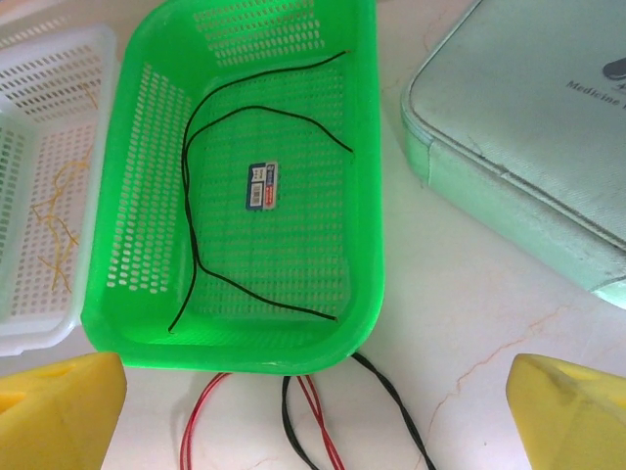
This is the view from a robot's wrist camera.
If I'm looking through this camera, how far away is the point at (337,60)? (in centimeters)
about 43.3 cm
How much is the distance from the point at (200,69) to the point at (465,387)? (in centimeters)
about 44.3 cm
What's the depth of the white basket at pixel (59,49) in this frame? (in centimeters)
about 44.2 cm
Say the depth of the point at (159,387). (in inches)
about 15.6 in
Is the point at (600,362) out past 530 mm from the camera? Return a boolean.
false
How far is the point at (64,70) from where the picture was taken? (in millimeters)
about 469 mm
